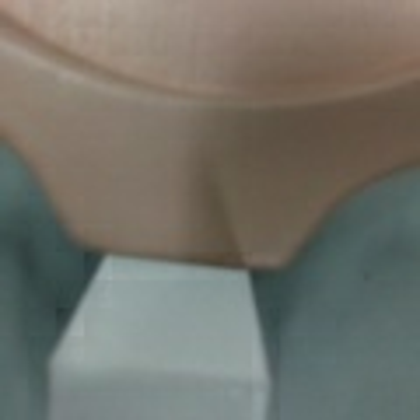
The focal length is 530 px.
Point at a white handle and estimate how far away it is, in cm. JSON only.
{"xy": [162, 344], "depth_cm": 5.0}
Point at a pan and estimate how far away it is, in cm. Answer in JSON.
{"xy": [211, 131], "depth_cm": 6.5}
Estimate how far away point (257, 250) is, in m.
0.07
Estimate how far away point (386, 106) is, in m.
0.06
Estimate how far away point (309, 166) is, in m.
0.07
